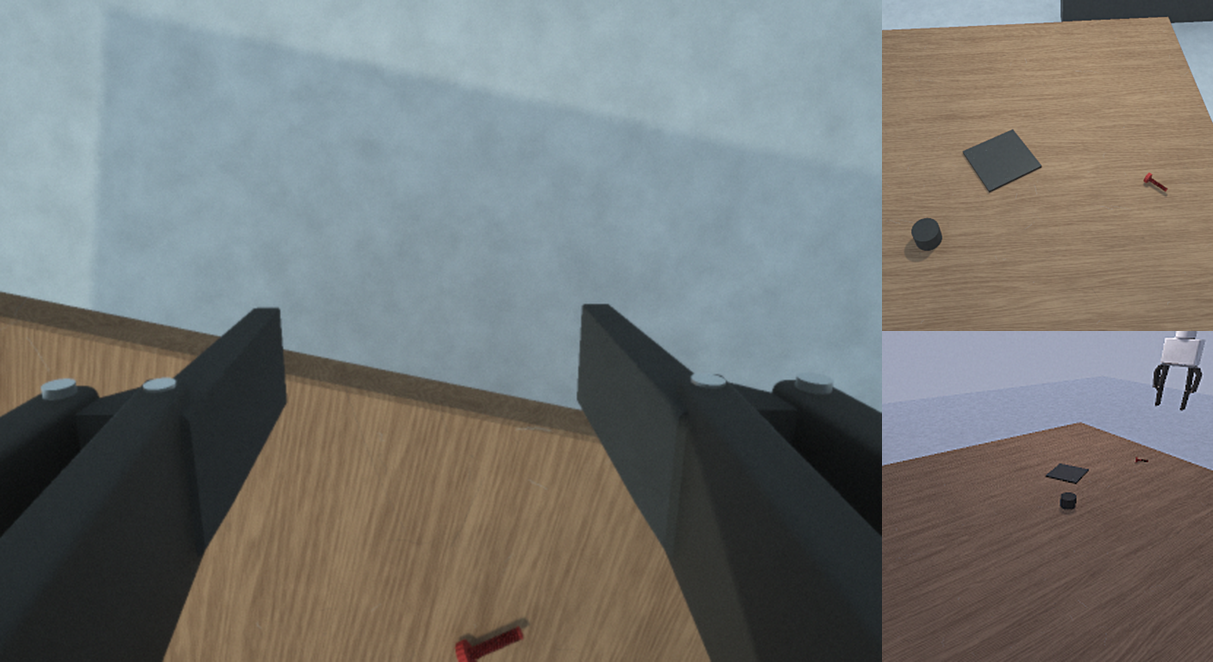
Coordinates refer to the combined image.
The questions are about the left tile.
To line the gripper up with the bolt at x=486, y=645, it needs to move 28 millimeters right.
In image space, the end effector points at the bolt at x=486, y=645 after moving down.
